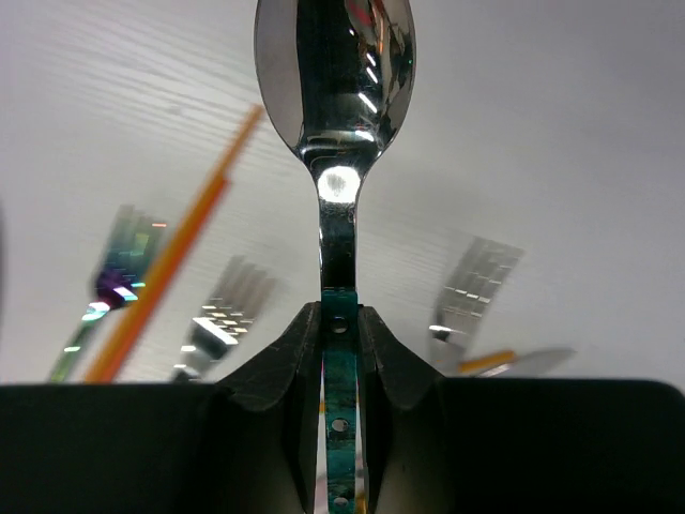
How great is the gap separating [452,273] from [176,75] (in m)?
0.174

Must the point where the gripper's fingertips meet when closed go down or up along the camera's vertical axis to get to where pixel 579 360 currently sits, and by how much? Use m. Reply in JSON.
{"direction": "down", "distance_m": 0.036}

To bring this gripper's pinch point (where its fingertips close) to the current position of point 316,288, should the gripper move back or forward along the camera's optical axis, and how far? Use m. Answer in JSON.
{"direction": "forward", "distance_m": 0.072}

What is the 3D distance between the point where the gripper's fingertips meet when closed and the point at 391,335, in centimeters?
4.2

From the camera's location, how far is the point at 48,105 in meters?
0.213

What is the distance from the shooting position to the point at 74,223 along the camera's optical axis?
0.217m

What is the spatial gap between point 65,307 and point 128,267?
4.2 centimetres

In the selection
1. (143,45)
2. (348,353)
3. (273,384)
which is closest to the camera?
(273,384)

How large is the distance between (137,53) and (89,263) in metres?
0.111

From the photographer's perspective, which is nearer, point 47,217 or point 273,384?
point 273,384

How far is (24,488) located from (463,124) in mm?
221

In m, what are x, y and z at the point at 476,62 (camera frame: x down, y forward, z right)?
(-0.098, 0.213, 0.070)

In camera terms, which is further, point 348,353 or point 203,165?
point 203,165

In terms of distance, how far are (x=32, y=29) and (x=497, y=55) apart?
0.770ft

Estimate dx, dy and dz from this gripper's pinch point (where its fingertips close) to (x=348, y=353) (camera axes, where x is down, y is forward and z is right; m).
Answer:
(0.011, -0.015, 0.003)

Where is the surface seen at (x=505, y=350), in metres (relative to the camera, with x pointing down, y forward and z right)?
(0.051, 0.224, 0.089)

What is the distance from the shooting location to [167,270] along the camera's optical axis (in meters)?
0.218

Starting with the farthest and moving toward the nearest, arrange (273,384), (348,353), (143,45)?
(143,45) > (348,353) > (273,384)

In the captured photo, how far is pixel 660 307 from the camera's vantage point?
0.733 ft

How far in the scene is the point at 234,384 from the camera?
0.254 feet

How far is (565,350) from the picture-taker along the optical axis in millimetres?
225

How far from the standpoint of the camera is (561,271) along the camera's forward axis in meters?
0.222

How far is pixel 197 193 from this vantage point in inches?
8.52

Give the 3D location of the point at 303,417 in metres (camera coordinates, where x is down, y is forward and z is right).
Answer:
(0.031, 0.081, -0.007)

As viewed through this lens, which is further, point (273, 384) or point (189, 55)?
point (189, 55)

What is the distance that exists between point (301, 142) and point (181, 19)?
0.451 feet

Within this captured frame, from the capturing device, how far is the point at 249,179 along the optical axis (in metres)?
0.216
